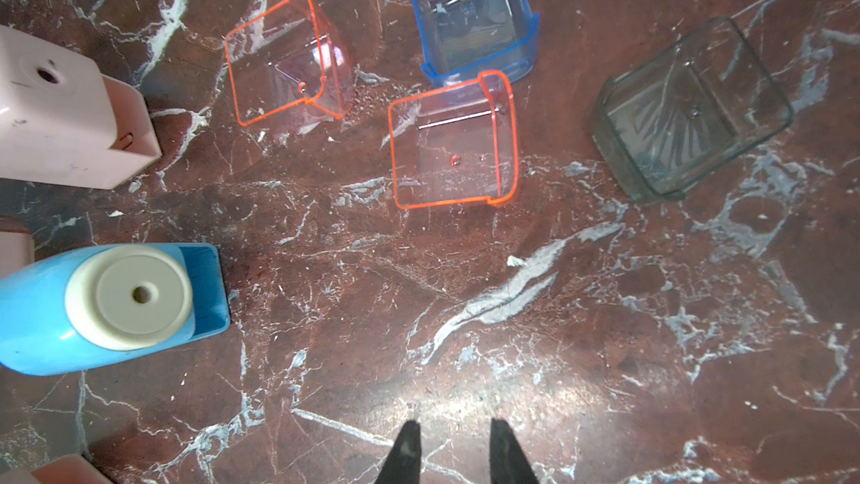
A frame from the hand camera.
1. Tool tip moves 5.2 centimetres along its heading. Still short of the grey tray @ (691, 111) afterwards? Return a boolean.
True
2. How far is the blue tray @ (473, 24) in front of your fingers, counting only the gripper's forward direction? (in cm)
14.9
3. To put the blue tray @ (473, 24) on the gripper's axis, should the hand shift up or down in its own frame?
up
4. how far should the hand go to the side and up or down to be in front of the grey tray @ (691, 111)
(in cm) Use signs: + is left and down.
-11.3, -7.5
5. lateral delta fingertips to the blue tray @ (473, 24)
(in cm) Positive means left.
-1.0
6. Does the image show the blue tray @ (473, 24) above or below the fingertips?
Above
